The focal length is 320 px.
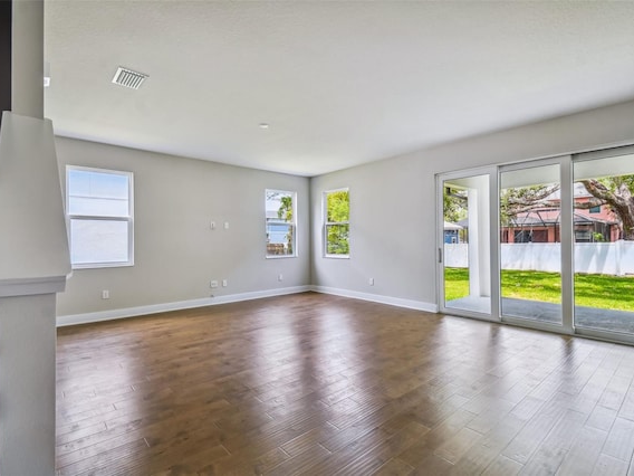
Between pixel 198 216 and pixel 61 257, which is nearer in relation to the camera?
pixel 61 257

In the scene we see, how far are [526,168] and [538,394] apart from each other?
10.2 feet

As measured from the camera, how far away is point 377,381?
107 inches

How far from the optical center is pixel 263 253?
6.75m

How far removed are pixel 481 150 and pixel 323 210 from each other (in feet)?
11.5

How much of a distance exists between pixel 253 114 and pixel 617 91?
3862mm

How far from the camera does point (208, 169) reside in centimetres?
597

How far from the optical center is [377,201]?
6.12m

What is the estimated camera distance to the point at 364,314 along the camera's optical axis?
16.9 feet

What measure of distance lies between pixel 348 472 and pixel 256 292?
516cm

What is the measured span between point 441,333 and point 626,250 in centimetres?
227

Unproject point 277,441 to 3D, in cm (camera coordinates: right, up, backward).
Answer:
(-24, -122, -191)

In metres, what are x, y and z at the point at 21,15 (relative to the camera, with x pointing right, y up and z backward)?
(-1.52, 1.14, -1.61)

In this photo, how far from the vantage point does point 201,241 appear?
19.2 ft

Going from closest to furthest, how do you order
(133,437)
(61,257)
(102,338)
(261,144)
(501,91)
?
(61,257)
(133,437)
(501,91)
(102,338)
(261,144)

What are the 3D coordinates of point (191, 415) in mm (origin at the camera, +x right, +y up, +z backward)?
(-877, -1231, -2203)

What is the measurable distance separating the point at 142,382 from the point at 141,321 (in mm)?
2356

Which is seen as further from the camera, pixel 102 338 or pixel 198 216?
pixel 198 216

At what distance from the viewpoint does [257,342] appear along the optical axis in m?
3.78

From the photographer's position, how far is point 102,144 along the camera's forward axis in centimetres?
480

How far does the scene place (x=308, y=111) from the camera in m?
3.72

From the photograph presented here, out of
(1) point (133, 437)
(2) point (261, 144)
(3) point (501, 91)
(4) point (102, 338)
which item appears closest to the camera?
(1) point (133, 437)

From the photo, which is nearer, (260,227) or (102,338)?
(102,338)
